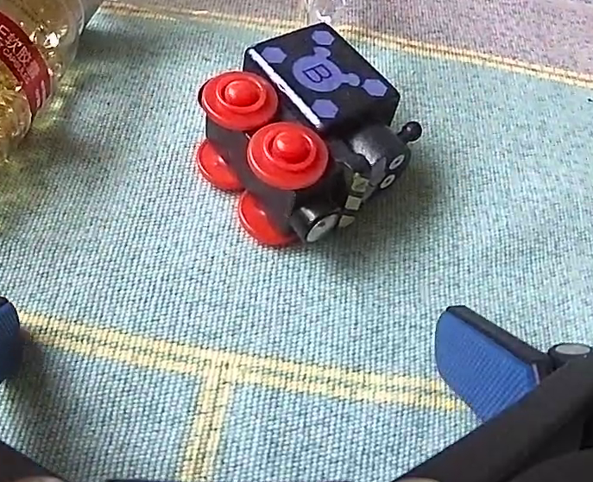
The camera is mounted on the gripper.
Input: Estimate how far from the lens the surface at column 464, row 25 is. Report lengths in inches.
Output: around 9.2 inches
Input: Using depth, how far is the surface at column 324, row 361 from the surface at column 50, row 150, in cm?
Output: around 10.1 centimetres
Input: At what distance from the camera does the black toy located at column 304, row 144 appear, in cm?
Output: around 15.2 centimetres
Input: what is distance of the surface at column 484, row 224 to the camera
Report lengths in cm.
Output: around 18.3 centimetres
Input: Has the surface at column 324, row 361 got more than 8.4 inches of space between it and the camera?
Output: no
